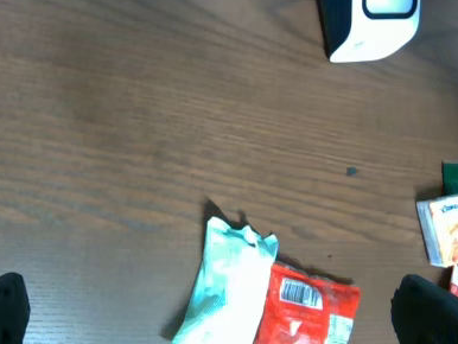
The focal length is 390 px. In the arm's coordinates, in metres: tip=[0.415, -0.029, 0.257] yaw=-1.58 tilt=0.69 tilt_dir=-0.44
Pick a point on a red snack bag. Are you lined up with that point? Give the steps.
Red snack bag: pixel (311, 305)
Where the gripper would land if it went straight down: (107, 241)
Gap right in the image ≈ 0.188 m
Gap up in the image ≈ -0.059 m
Image right, in the arm's axes = (cos(yaw), sin(yaw)) = (cos(-1.58), sin(-1.58)) = (-0.009, -1.000)
Image up, in the arm's axes = (-sin(yaw), cos(yaw)) = (1.000, -0.009)
Move = gap right * image right + gap up * image up = 0.188 * (-0.009, -1.000) + (-0.059) * (1.000, -0.009) = (-0.061, -0.187) m
Target = tip + move = (0.415, -0.029) + (-0.061, -0.187) = (0.354, -0.216) m
Distance to move = sqrt((-0.061)^2 + (-0.187)^2) = 0.197 m
Lined up (within 0.02 m)? 0.197 >= 0.02, so no
